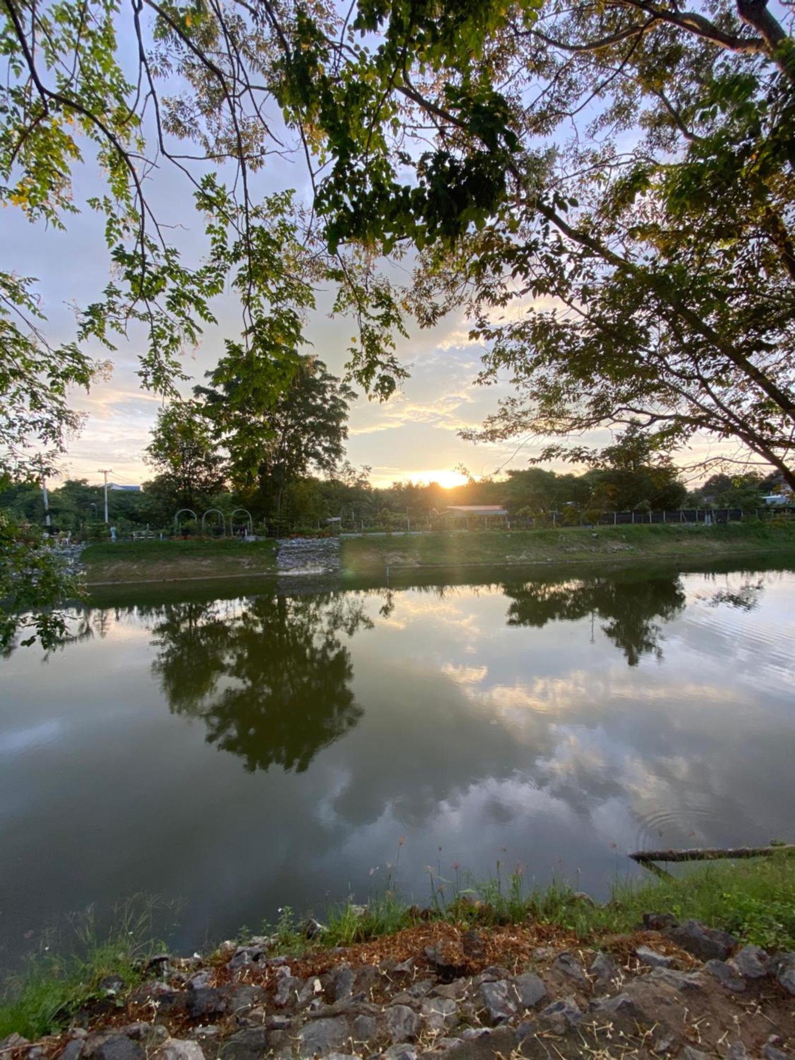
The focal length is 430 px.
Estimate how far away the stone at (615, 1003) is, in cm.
177.4
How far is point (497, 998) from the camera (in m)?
1.917
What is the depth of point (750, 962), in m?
1.999
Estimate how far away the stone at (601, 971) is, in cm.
210.7
